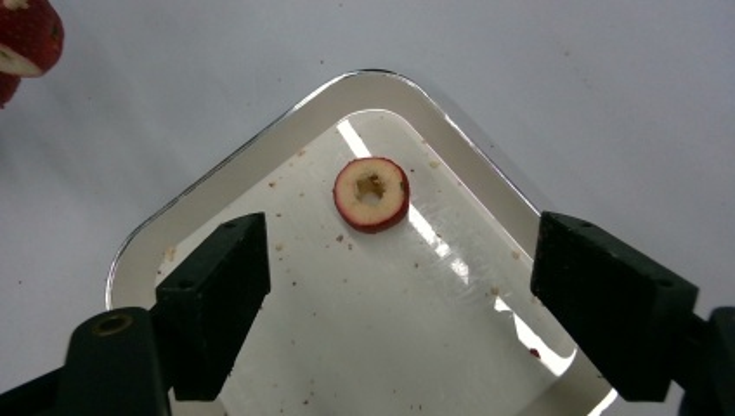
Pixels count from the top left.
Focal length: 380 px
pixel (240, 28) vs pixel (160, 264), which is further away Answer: Between pixel (240, 28) and pixel (160, 264), the one lying at greater depth is pixel (240, 28).
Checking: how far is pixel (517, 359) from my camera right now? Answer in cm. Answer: The estimated depth of pixel (517, 359) from the camera is 13.8 cm.
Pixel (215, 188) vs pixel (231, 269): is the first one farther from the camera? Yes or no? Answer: yes
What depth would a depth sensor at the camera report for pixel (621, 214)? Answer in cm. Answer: Looking through the camera, pixel (621, 214) is about 14.8 cm away.
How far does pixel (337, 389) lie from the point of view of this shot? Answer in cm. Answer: The camera sees pixel (337, 389) at a depth of 14.3 cm.
